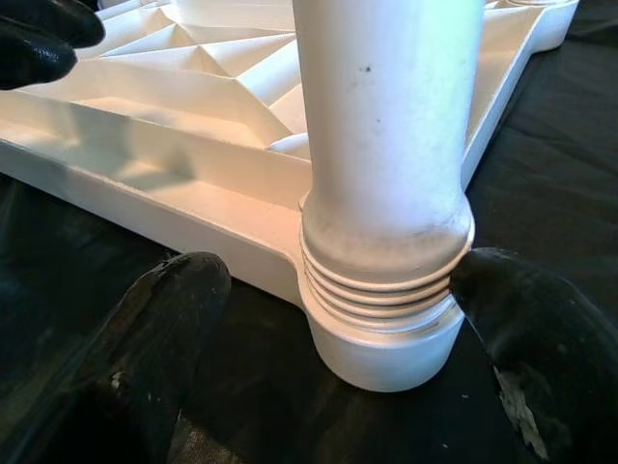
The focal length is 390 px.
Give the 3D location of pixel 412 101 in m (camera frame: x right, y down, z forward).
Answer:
(0.019, -0.023, 0.072)

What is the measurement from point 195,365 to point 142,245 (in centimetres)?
12.3

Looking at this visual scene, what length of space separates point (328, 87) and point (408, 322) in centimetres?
6.0

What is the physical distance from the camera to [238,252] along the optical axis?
0.129 m

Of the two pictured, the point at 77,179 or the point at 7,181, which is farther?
the point at 7,181

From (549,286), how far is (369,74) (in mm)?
50

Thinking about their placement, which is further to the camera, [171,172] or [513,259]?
[171,172]

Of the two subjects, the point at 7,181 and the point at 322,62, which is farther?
the point at 7,181

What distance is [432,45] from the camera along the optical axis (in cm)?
6.7

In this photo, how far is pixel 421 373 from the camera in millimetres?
114

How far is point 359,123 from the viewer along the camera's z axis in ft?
0.251

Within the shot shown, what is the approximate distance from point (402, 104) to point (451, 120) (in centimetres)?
1.2

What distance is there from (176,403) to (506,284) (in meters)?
0.066

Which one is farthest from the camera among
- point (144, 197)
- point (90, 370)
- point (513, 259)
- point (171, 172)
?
point (171, 172)

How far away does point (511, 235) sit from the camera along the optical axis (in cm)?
16.7

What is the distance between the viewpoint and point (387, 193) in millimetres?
84

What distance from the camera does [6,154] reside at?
0.207 m

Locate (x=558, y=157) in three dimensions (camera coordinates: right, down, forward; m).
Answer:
(0.133, -0.037, 0.208)

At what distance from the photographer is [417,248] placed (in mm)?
91

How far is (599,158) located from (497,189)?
0.205 feet

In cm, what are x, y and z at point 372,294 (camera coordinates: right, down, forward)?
(1.5, 1.6, 9.5)

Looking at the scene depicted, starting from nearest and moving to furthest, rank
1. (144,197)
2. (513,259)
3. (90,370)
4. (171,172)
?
(90,370), (513,259), (144,197), (171,172)

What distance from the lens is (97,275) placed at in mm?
183
